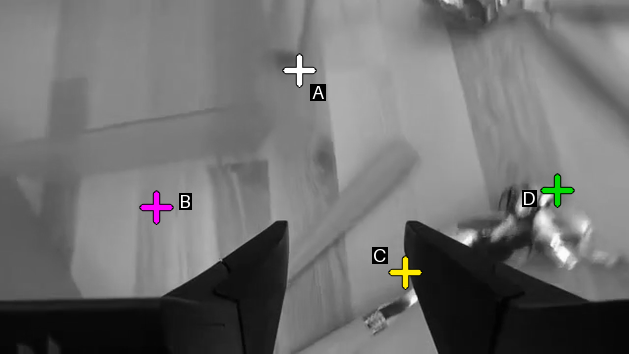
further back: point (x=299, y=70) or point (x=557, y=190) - Point (x=299, y=70)
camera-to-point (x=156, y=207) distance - 205 mm
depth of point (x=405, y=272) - 180 mm
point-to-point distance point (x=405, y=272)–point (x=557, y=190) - 101 mm
